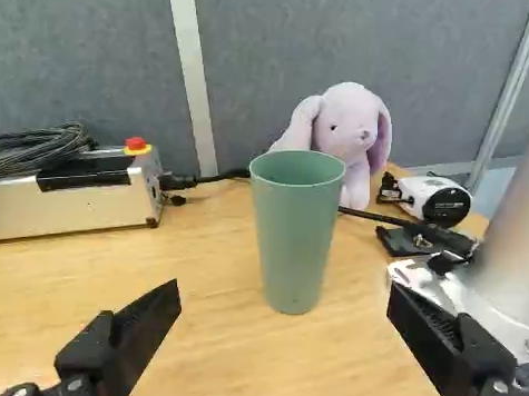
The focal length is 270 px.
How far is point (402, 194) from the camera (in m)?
0.487
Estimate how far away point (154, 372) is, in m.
0.258
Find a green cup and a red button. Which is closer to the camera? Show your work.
Green cup: at (299, 229), depth ≈ 23.6 cm
Red button: at (135, 144), depth ≈ 46.2 cm
Depths: 23.6 < 46.2
Closer to the camera: green cup
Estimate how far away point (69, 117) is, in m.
0.528
